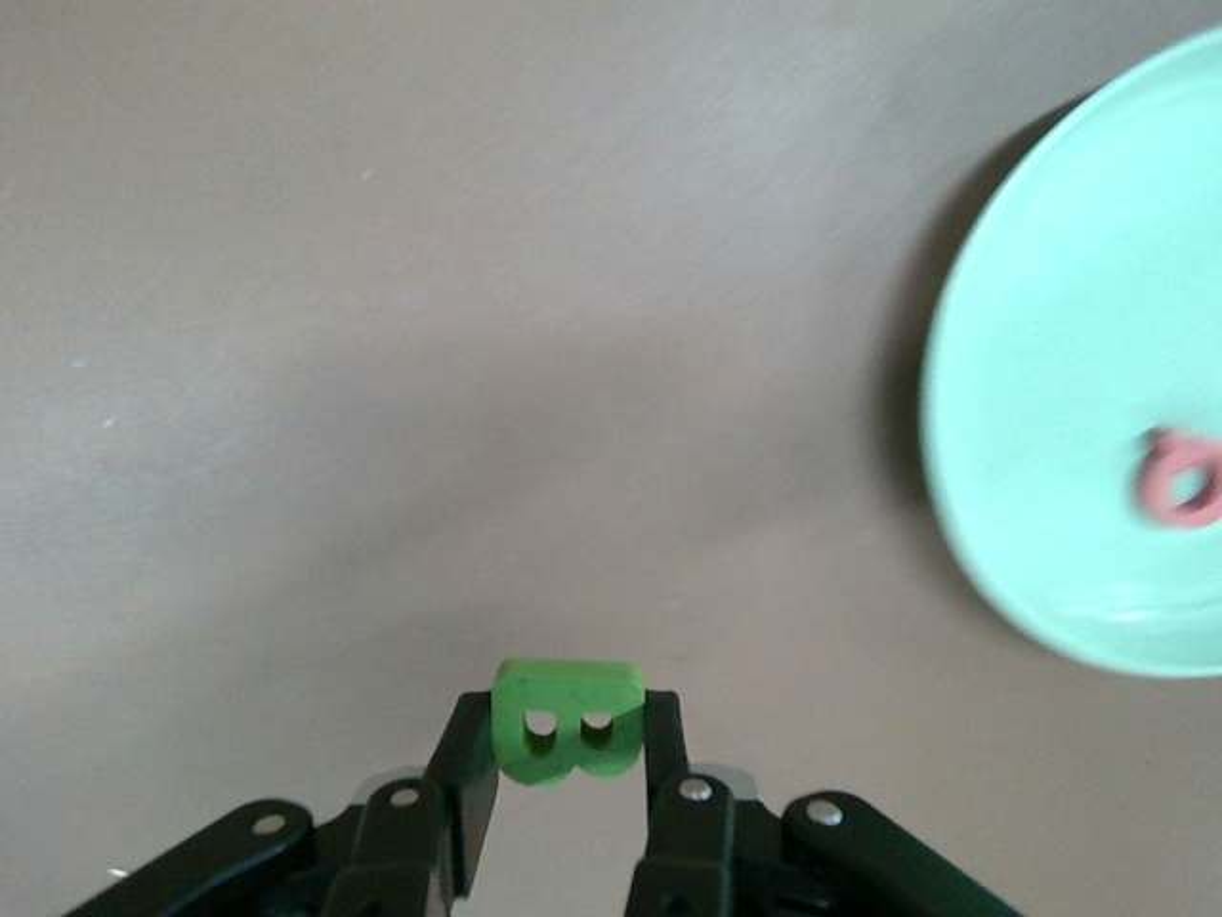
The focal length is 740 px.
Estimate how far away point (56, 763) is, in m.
0.268
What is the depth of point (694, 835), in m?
0.104
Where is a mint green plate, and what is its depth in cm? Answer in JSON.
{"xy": [1075, 342], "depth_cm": 24.0}
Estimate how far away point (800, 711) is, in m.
0.271
